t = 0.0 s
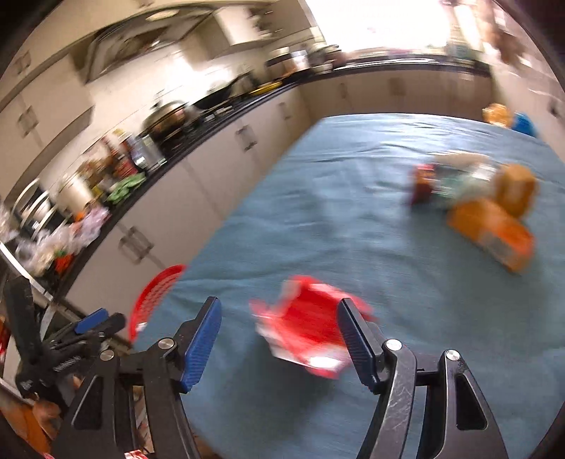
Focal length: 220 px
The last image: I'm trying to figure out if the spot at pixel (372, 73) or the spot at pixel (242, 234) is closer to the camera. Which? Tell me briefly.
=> Looks like the spot at pixel (242, 234).
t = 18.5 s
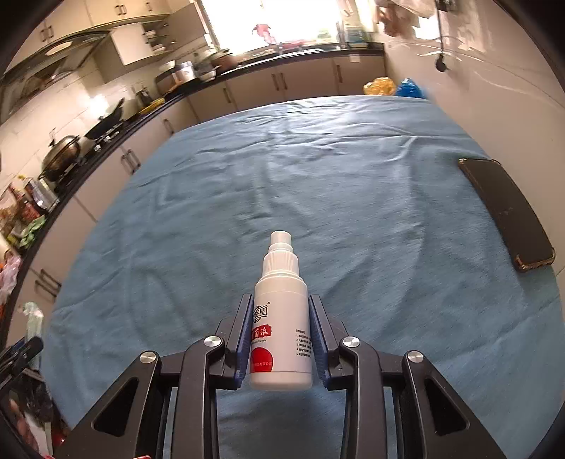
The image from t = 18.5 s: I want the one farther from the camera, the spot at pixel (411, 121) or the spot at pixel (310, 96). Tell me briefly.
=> The farther one is the spot at pixel (310, 96).
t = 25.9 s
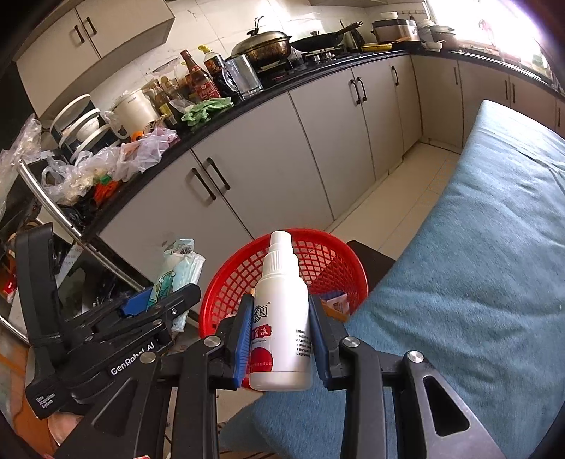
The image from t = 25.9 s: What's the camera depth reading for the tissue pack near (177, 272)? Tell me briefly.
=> Maybe 176 millimetres.
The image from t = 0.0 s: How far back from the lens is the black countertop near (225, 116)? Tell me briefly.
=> Estimated at 986 millimetres.
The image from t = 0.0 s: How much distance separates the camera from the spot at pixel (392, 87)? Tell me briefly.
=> Its depth is about 977 millimetres.
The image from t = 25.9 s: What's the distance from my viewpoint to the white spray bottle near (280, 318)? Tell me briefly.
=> 97 millimetres from the camera.
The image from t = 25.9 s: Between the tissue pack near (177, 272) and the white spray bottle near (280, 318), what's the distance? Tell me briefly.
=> I get 121 millimetres.
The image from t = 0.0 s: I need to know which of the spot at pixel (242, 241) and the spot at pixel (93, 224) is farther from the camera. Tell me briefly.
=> The spot at pixel (93, 224) is more distant.
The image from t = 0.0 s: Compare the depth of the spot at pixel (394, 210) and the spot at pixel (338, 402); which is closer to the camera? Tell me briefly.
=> I'd say the spot at pixel (338, 402).
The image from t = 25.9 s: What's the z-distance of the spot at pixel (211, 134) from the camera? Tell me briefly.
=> Approximately 559 millimetres.
